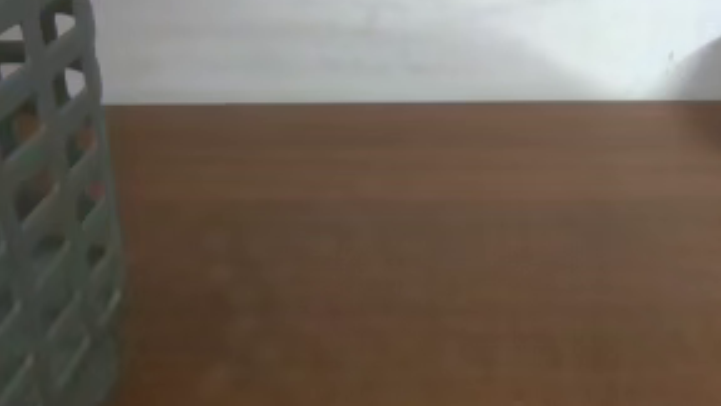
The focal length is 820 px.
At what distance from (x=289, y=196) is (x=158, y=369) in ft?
0.532

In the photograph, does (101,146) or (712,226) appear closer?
(101,146)

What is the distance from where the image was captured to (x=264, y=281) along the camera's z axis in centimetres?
43.9

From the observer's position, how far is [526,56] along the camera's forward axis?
1.996 feet

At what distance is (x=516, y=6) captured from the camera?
1.934 ft

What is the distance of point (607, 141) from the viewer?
1.804 feet

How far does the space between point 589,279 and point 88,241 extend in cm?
24.1

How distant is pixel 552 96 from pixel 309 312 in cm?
30.6

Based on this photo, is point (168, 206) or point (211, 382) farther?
point (168, 206)

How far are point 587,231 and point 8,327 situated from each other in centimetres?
30.2

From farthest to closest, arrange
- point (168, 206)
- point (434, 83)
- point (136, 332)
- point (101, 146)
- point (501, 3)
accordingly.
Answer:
point (434, 83) > point (501, 3) > point (168, 206) > point (136, 332) > point (101, 146)

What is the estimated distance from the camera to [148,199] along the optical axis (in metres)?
0.528

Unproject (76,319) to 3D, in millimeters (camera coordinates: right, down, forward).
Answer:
(-106, 44, 322)

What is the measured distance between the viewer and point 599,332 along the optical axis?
1.234 feet

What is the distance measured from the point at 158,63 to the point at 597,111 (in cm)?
33.8

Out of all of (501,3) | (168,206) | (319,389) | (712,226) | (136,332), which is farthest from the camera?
(501,3)

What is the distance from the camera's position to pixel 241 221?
49.4 centimetres

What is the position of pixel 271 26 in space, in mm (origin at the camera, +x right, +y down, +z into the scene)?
(-64, -132, 626)

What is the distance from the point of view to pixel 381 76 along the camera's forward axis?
0.634 meters

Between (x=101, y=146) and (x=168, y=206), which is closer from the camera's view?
(x=101, y=146)

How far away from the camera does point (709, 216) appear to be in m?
0.456

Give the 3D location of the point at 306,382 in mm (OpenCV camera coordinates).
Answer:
(-23, 80, 367)

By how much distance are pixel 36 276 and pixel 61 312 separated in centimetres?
2.7
